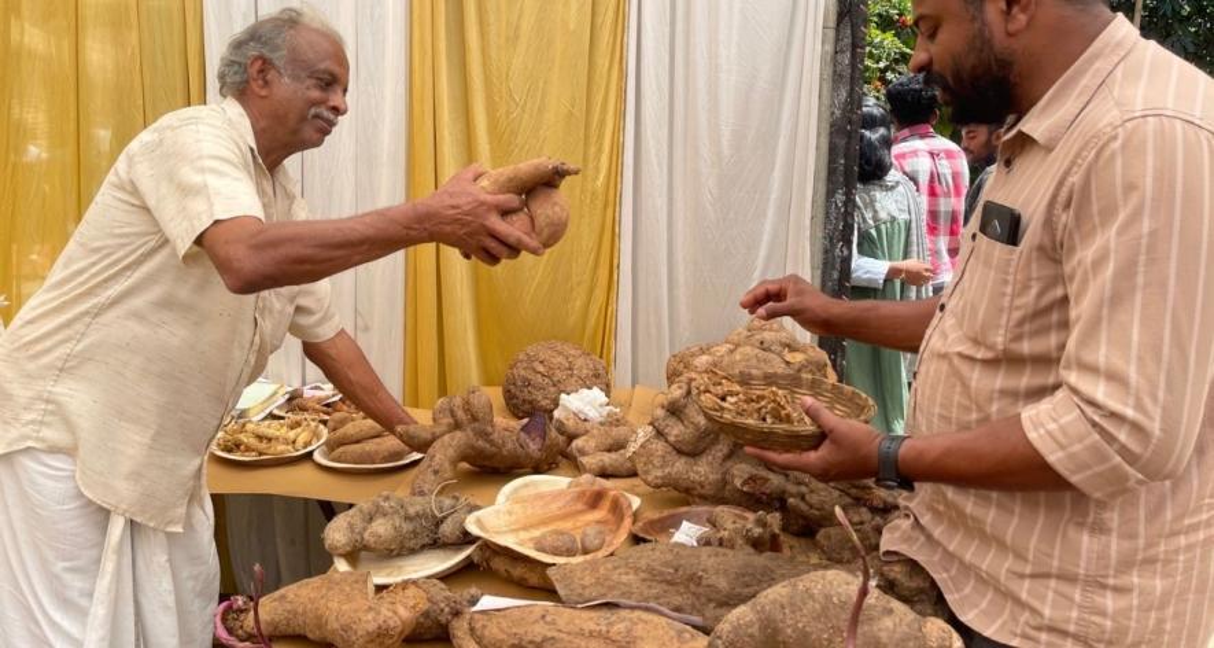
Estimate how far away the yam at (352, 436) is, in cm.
351.2
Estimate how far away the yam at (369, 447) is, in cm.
336.7
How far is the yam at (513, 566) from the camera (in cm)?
231.1
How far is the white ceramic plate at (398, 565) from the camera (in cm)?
237.1
